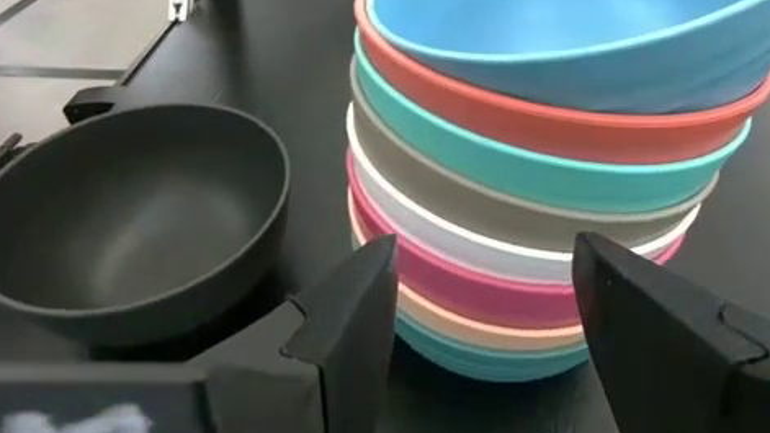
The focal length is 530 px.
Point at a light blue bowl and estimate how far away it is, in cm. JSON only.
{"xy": [470, 360], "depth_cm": 21.8}
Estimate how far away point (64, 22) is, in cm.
233.5
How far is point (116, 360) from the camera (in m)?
0.277
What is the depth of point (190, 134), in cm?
32.8
